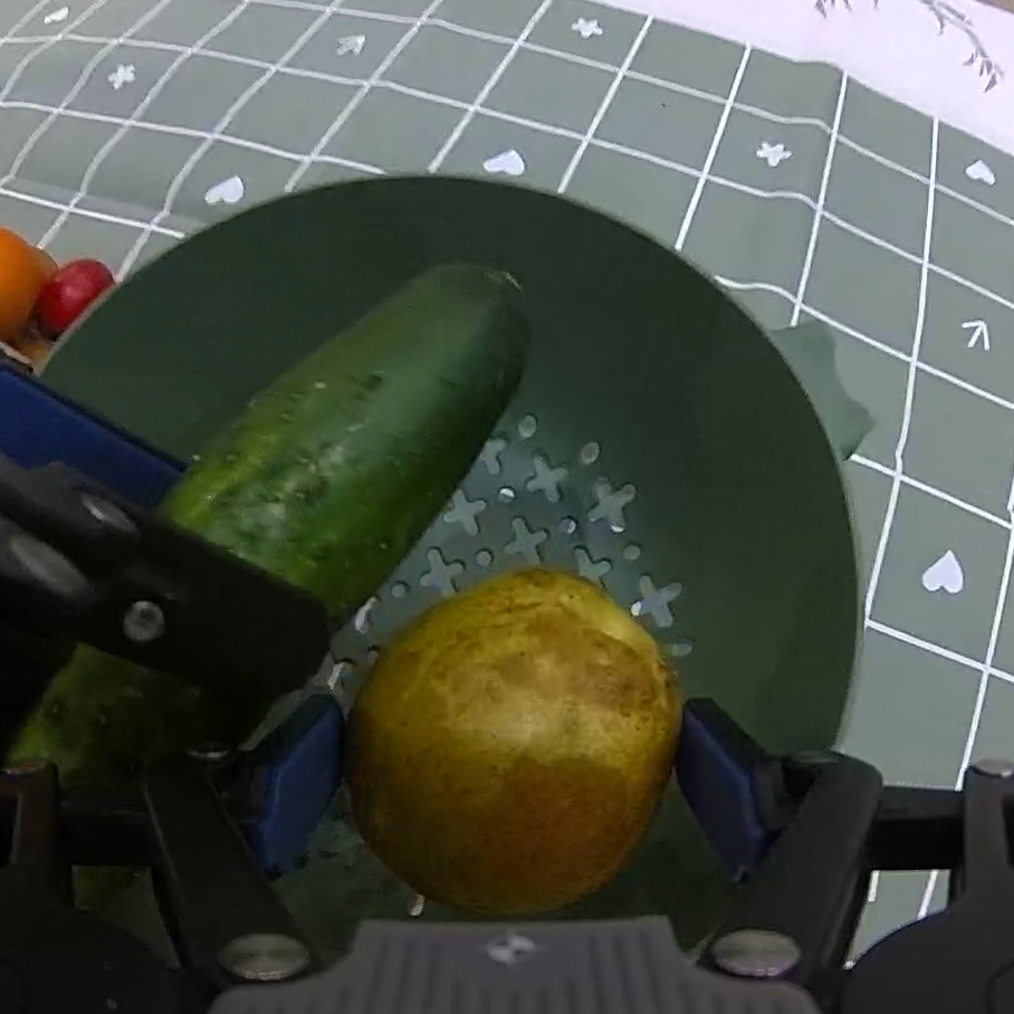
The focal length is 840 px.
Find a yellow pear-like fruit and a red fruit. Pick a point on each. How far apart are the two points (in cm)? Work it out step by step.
Yellow pear-like fruit: at (515, 733), depth ≈ 11.9 cm
Red fruit: at (80, 279), depth ≈ 25.7 cm
Difference across the image ≈ 18.9 cm
Depth difference = 25.7 - 11.9 = 13.8 cm
Total distance = sqrt(difference across the image^2 + depth difference^2) = sqrt(18.9^2 + 13.8^2) = 23.4 cm
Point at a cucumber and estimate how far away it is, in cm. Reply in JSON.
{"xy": [342, 461], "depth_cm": 12.5}
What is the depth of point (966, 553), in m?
0.24
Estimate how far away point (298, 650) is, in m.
0.12
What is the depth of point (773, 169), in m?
0.30
